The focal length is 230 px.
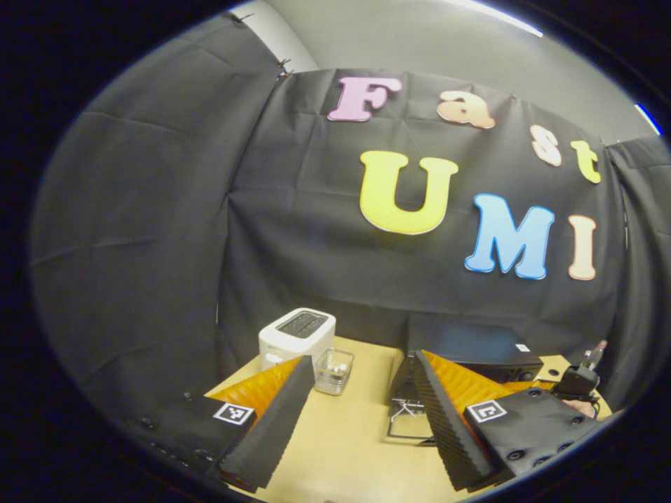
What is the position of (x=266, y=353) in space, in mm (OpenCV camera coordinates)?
(-155, 248, 423)

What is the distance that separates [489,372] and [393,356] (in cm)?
36.6

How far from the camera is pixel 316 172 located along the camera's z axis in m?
0.781

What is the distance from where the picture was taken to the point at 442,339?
446 millimetres

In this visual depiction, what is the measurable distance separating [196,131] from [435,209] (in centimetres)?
86.8

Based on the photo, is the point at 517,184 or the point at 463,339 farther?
the point at 517,184

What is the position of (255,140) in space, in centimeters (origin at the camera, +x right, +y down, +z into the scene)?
(-35.2, -53.1, 80.2)

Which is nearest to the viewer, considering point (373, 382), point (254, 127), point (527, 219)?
point (373, 382)

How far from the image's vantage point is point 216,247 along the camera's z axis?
72.4 cm

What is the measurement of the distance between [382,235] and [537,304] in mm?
690

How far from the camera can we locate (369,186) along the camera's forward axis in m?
0.744

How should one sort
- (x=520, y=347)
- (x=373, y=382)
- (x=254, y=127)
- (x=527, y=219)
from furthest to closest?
(x=254, y=127) → (x=527, y=219) → (x=373, y=382) → (x=520, y=347)

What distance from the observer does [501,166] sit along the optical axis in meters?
0.607

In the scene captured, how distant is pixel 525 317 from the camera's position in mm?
586

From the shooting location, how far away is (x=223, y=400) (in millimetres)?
74

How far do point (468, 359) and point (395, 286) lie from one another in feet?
1.319

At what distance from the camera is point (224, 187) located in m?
0.714

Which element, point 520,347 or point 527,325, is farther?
point 527,325

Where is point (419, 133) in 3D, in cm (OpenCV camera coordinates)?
(30.4, -51.5, 70.0)

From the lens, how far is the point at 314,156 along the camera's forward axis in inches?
30.85

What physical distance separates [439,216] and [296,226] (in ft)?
1.643

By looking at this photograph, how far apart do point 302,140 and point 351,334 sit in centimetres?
87.0

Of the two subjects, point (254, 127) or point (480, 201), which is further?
point (254, 127)
